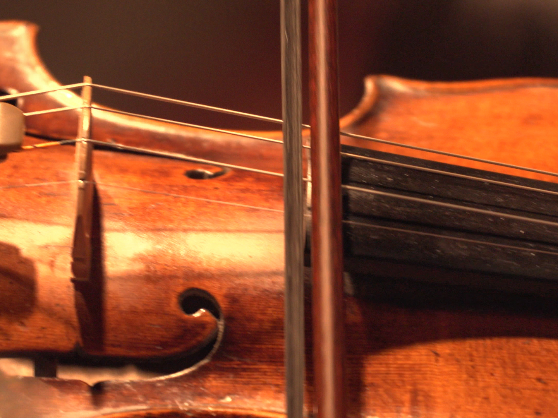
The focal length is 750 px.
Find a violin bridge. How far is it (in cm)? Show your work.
Location: (83, 191)
Opposite edges: (81, 280), (87, 77)
Size in the image = sqrt((87 - 81)^2 + (280 - 77)^2) = 203 px
Real size: about 4.7 cm
Depth = focal length * real size / size in the image = 750 * 4.7 / 203 = 17.4 cm
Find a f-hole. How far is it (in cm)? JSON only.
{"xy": [117, 364], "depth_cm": 17.5}
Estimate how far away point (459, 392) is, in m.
0.19
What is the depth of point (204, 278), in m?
0.18
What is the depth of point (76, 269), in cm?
17.1
